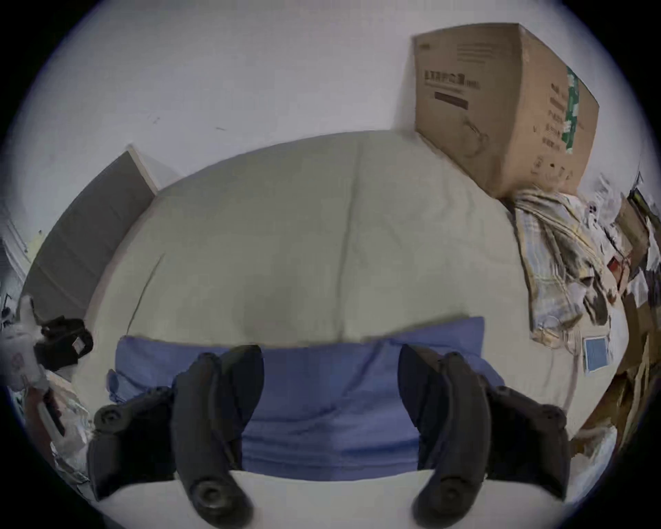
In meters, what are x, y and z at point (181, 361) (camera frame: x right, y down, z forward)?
(-0.245, 0.159, 0.235)

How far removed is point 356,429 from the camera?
169 mm

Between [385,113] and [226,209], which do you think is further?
[385,113]

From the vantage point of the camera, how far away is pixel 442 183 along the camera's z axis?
434 mm

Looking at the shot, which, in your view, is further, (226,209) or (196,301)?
(226,209)

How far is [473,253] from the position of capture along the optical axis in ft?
0.962

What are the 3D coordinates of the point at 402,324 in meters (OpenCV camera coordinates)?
(0.096, 0.081, 0.243)

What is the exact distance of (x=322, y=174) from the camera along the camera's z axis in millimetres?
513

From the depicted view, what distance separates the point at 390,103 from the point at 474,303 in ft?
2.948

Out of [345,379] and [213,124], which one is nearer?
[345,379]

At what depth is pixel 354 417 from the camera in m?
0.178

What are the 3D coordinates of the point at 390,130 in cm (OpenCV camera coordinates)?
(27.9, -62.3, 74.3)

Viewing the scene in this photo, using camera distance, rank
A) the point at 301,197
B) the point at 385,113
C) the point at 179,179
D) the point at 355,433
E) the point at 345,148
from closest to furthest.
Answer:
the point at 355,433 → the point at 301,197 → the point at 345,148 → the point at 385,113 → the point at 179,179

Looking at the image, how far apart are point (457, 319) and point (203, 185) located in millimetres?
916

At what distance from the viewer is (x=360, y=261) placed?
0.315 meters

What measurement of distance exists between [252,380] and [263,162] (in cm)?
76.6

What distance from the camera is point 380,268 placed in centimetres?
30.2

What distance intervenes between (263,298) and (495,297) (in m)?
0.376

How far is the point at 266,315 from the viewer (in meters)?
0.277

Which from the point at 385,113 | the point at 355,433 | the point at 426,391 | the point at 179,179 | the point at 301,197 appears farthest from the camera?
the point at 179,179

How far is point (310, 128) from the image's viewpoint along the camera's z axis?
2.465 ft

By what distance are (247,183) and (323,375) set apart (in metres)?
0.587

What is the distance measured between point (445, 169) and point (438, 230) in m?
0.302
